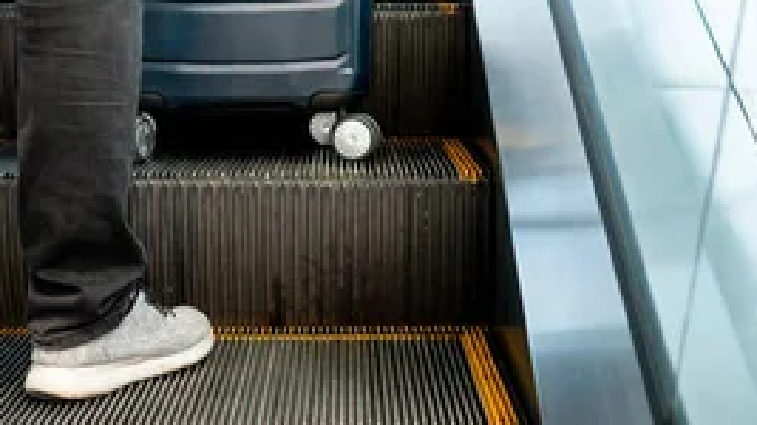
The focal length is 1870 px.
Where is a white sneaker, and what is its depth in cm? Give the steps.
Location: (123, 355)
Opposite edges: (26, 386), (208, 324)
Apparent span = √((208 - 26)² + (386 - 324)²) = 192 px
Actual span ≈ 19.9 cm
Distance from the camera = focal length · actual span / apparent span = 1870 · 19.9 / 192 = 193.8 cm
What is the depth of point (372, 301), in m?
2.165
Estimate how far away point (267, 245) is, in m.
2.160
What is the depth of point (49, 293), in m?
1.887
